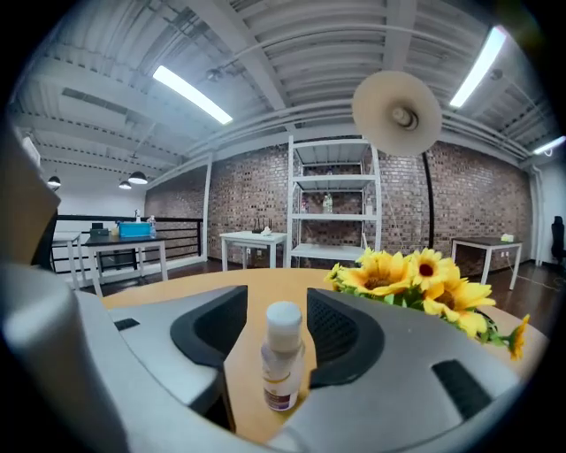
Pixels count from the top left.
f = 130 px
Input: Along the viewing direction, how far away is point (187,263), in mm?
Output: 2486 mm
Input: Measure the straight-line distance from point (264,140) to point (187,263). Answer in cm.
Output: 305.2 cm
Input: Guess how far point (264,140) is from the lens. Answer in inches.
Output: 95.9 in
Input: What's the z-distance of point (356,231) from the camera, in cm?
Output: 183.6 cm
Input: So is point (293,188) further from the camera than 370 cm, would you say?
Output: nope
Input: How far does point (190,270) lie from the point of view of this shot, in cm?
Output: 222.1 cm
